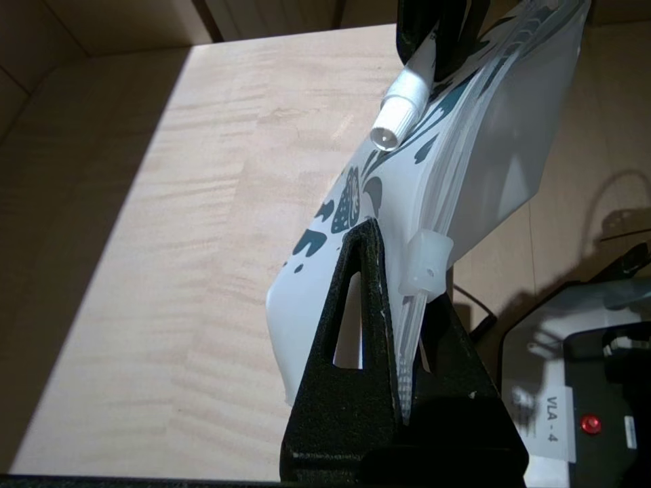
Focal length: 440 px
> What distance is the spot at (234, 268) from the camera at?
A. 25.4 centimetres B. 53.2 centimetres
A
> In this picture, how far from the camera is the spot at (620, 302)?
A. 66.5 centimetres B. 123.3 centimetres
A
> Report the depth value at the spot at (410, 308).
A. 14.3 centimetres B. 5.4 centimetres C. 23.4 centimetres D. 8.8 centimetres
D
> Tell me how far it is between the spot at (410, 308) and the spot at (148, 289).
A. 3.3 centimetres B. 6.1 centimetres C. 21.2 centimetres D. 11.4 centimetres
C
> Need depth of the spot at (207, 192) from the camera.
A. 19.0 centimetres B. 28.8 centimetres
B
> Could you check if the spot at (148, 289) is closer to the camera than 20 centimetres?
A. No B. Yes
A
